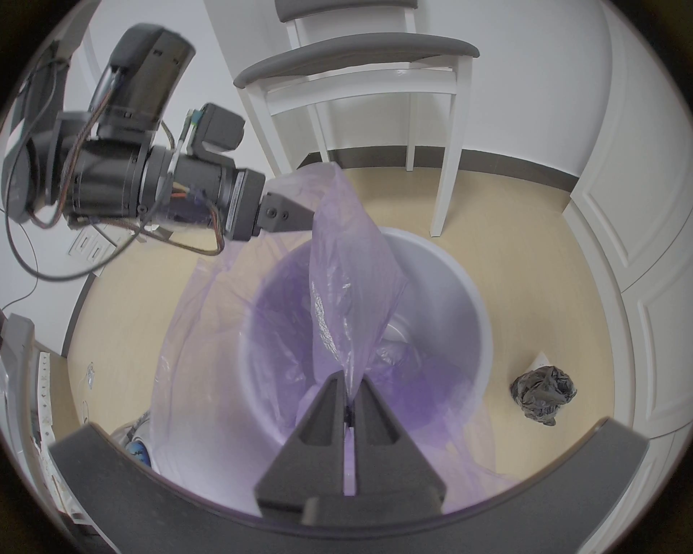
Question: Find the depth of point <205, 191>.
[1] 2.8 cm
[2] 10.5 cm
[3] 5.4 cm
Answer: 2

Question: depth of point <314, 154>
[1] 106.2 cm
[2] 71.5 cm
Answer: 2

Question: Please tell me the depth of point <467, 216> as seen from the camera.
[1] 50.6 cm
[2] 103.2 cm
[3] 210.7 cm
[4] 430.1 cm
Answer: 1

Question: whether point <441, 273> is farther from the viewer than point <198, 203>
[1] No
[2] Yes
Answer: 2

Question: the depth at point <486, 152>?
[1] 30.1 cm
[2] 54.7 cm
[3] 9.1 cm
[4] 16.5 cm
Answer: 2

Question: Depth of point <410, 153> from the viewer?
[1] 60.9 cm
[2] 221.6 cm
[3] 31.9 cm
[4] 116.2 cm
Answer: 1

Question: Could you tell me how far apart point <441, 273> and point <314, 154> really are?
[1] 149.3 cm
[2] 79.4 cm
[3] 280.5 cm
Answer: 2

